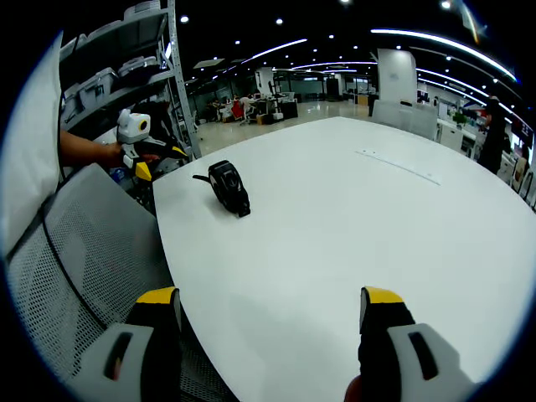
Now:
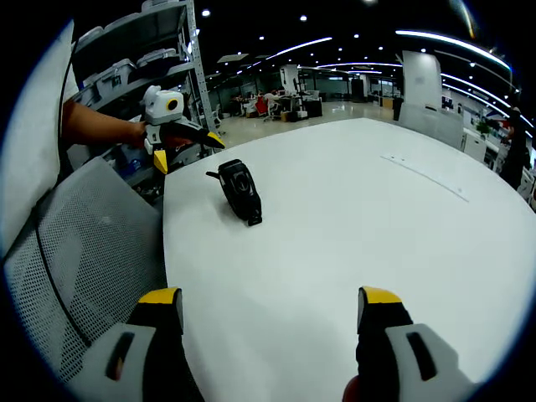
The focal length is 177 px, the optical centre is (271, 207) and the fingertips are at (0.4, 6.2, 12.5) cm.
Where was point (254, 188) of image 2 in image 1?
[241, 184]
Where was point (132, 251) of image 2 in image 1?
[132, 251]
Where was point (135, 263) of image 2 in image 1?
[137, 260]
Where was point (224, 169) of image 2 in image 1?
[214, 169]
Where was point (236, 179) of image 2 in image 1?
[226, 177]
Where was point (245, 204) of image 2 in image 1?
[235, 199]
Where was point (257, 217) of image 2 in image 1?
[246, 209]
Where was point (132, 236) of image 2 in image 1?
[131, 237]
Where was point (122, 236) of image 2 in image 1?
[121, 238]
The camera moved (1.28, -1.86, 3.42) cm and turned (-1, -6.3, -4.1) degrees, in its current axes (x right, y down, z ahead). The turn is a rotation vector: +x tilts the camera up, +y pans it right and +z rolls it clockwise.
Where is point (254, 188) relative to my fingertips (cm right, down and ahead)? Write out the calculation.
Match in image 1: (241, 184)
Lens distortion: small
With the camera's turn undone = (241, 184) rotated by (1, 6.3, 4.1) degrees = (262, 180)
Disparity in x = 262 − 254 = 8 px, too small to triangulate
Estimated depth ≈ 28.1 cm
Right of the camera = (x − centre x) × depth ÷ focal length = (254 − 271) × 28.1 ÷ 177 = -2.7 cm
Down from the camera = (y − centre y) × depth ÷ focal length = (188 − 207) × 28.1 ÷ 177 = -3.0 cm
Offset = (right, down, depth) − fingertips = (-2.7, -3.0, 28.1) − (0.4, 6.2, 12.5) = (-3.1, -9.2, 15.6) cm
Between the fingers? no
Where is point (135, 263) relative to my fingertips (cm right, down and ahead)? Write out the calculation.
Match in image 1: (137, 260)
Lens distortion: too large to triangulate
Estimated depth ≈ 19.6 cm
Right of the camera ≈ -20.2 cm
Down from the camera ≈ 8.4 cm
Offset = (right, down, depth) − fingertips = (-20.2, 8.4, 19.6) − (0.4, 6.2, 12.5) = (-20.6, 2.2, 7.1) cm
Between the fingers? no
